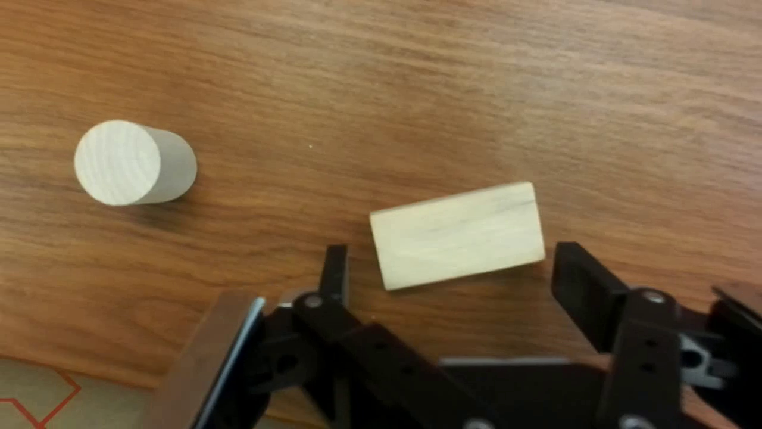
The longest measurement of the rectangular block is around 6 cm.
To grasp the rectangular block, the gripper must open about 3 cm.
